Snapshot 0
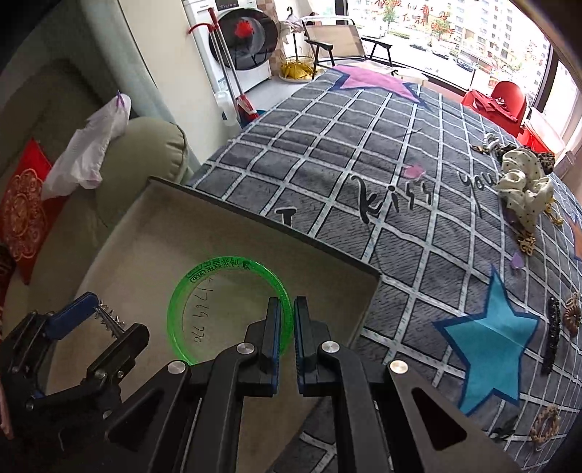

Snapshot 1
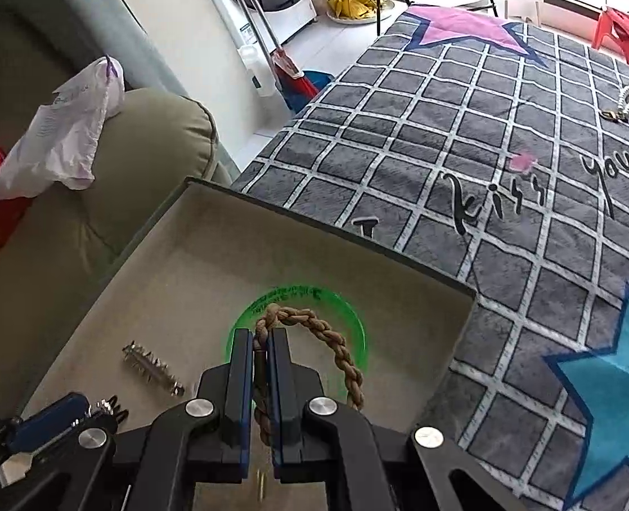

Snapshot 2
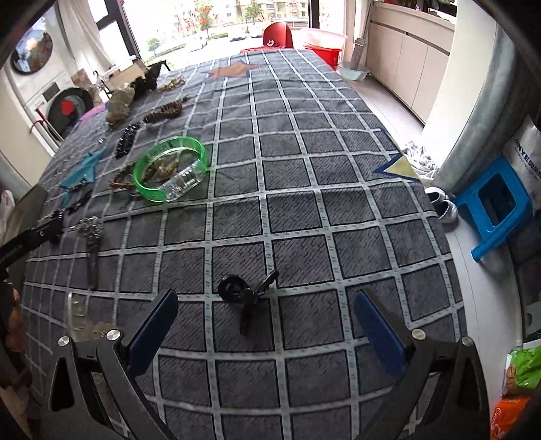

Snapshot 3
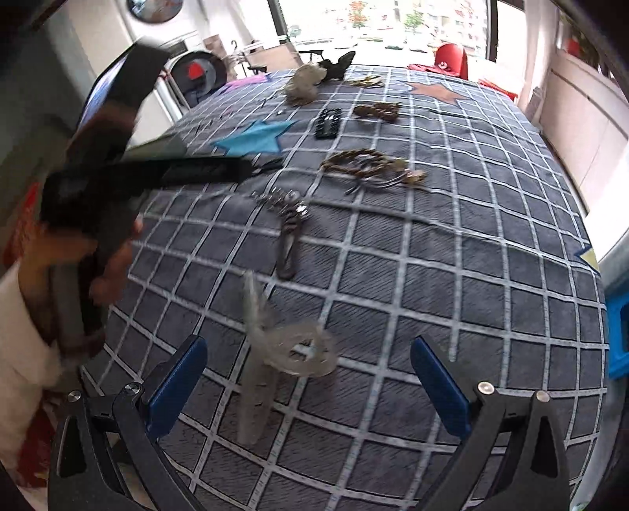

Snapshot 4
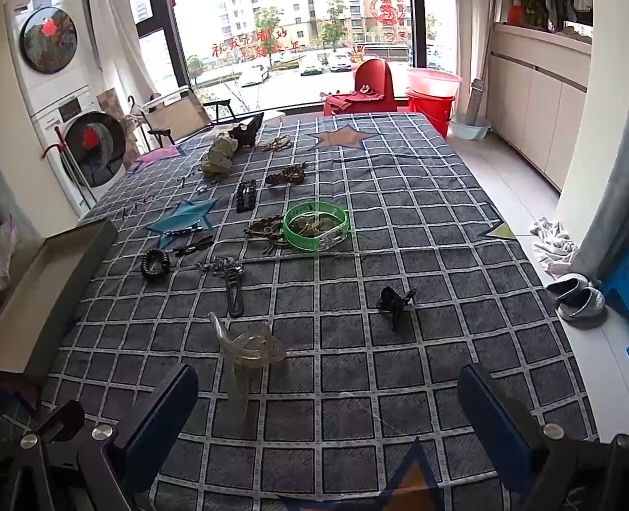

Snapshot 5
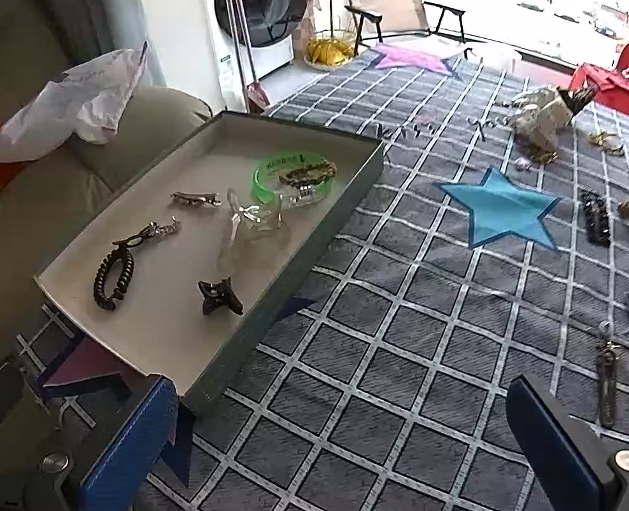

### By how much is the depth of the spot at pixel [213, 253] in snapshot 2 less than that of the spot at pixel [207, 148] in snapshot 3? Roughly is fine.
16 centimetres

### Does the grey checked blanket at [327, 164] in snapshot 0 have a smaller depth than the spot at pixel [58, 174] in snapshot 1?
Yep

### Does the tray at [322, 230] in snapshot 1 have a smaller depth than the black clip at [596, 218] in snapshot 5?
Yep

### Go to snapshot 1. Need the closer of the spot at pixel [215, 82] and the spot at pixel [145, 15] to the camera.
The spot at pixel [145, 15]

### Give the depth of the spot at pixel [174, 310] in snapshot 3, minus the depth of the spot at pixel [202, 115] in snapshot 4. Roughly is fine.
-160 centimetres

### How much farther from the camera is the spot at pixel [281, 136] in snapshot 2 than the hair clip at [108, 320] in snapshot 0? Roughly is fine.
7 centimetres

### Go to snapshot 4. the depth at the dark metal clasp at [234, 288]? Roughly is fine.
31 centimetres

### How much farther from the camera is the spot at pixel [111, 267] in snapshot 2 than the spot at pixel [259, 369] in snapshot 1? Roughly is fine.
3 centimetres

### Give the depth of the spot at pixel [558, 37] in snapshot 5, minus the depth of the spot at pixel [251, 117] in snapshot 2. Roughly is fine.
136 centimetres

